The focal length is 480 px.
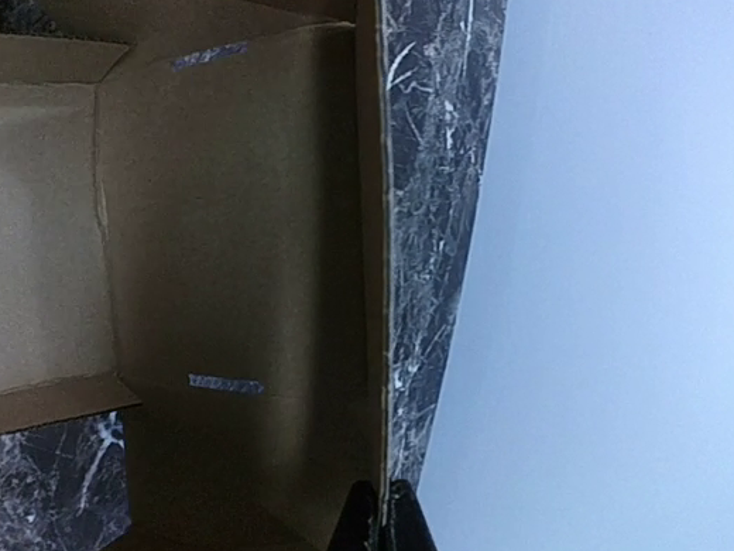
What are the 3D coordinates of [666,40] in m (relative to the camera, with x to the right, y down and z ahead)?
(0.308, -0.239, 0.389)

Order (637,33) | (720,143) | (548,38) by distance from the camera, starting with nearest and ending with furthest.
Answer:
1. (720,143)
2. (637,33)
3. (548,38)

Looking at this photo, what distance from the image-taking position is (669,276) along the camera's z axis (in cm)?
40.9

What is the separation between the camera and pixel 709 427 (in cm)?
38.6

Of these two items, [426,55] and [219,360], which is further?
[426,55]

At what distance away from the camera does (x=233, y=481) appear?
0.533 feet

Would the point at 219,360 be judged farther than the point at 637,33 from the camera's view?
No

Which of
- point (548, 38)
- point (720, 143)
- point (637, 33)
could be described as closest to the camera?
point (720, 143)

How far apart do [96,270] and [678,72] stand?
515mm

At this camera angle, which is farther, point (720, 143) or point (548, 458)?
point (548, 458)

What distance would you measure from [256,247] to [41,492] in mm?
161

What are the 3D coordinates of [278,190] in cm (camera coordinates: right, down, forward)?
(-2.8, -2.7, 14.9)

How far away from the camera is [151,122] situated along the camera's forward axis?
6.35 inches

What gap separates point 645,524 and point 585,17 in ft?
1.824

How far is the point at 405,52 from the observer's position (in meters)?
0.325

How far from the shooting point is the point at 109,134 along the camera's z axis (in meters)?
0.168

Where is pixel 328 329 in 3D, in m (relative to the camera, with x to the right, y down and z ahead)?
(-0.012, 0.017, 0.149)

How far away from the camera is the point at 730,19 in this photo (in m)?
0.347

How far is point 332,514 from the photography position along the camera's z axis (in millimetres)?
142

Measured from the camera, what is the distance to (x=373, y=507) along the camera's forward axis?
8.3 centimetres

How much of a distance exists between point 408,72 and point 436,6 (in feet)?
0.236

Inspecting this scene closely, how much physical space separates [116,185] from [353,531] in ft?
0.515

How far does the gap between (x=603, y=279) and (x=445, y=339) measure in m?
0.174
